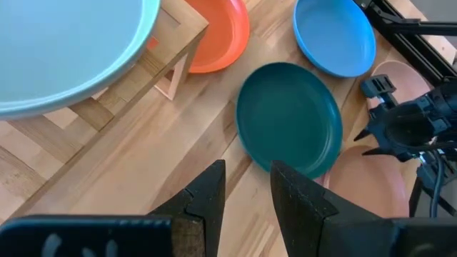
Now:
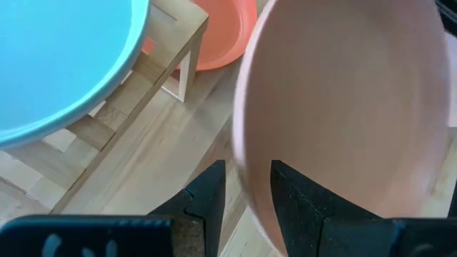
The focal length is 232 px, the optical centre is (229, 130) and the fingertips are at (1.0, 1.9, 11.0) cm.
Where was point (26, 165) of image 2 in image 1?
[26, 137]
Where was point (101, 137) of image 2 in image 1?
[101, 119]
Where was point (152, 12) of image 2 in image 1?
[160, 14]
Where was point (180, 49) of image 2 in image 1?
[180, 50]
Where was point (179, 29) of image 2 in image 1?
[181, 32]
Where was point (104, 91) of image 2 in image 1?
[112, 77]
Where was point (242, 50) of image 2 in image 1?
[232, 59]
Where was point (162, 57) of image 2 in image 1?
[163, 55]
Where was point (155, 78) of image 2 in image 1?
[155, 72]
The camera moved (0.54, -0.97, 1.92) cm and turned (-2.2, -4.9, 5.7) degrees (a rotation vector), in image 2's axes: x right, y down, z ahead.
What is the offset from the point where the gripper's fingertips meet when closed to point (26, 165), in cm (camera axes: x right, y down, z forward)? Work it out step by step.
In image 1: (26, 137)
Lens distortion: small
Without the rotation = (26, 137) rotated by (2.2, 4.9, -5.7) degrees = (60, 146)
Disparity in x = 60 - 26 = 34 px
Pixels from centre = 60 - 229 = -169 px
Depth = (focal length * move right - pixels from centre * move ahead) / disparity = (232 * 0.54 - (-169) * 1.92) / 34 = (125.28 - (-324.48)) / 34 = 449.76 / 34 = 13.2 cm
Right of the camera ~ -11.8 cm
Down from the camera ~ 2.0 cm
Offset = (right, down, depth) - fingertips = (-11.8, 2.0, 13.2) - (1.0, 1.9, 11.0) = (-12.8, 0.1, 2.2) cm
Between the fingers? no
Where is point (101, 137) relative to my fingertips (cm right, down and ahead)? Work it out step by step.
In image 1: (101, 119)
Lens distortion: small
Without the rotation = (101, 119) rotated by (2.2, 4.9, -5.7) degrees = (125, 122)
Disparity in x = 125 - 101 = 24 px
Pixels from centre = 125 - 229 = -104 px
Depth = (focal length * move right - pixels from centre * move ahead) / disparity = (232 * 0.54 - (-104) * 1.92) / 24 = (125.28 - (-199.68)) / 24 = 324.96 / 24 = 13.5 cm
Right of the camera = (x - centre x) * depth / focal length = (101 - 229) * 13.5 / 232 = -7.4 cm
Down from the camera = (y - centre y) * depth / focal length = (137 - 130) * 13.5 / 232 = 0.4 cm
Offset = (right, down, depth) - fingertips = (-7.4, 0.4, 13.5) - (1.0, 1.9, 11.0) = (-8.4, -1.5, 2.5) cm
Between the fingers? no
